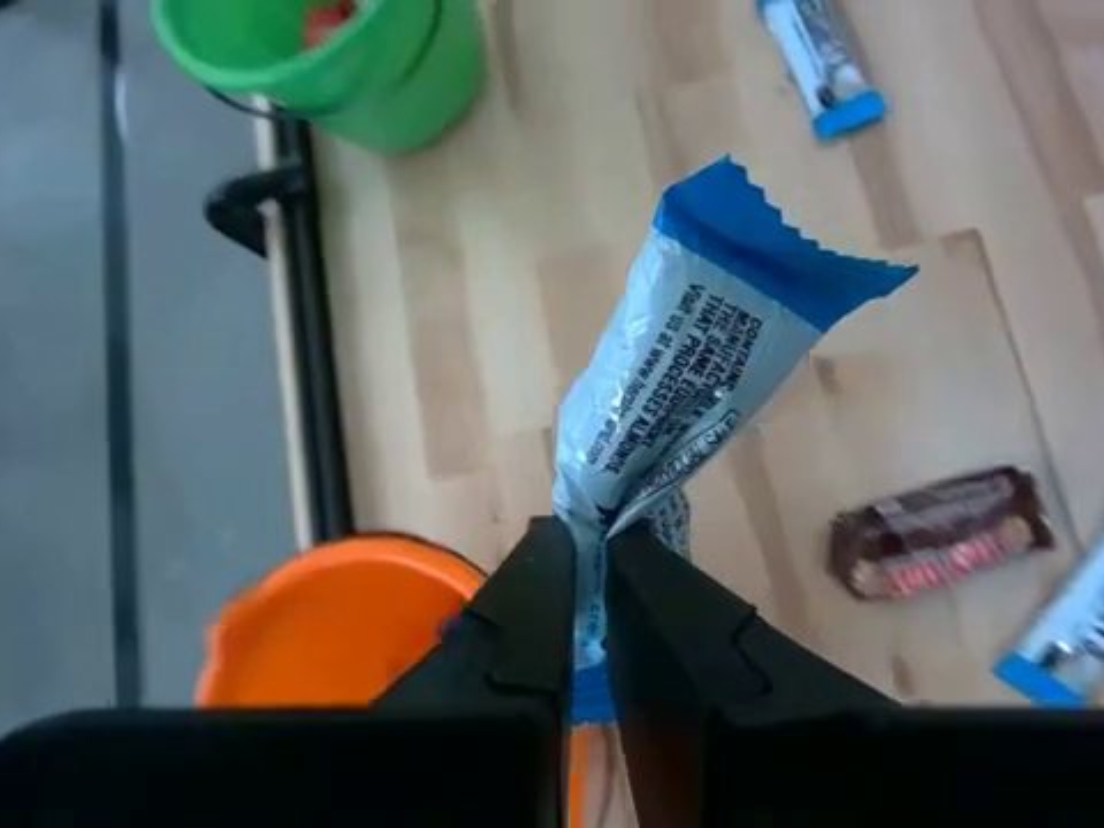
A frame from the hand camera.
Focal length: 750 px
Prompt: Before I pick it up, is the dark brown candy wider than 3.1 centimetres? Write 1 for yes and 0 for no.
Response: 1

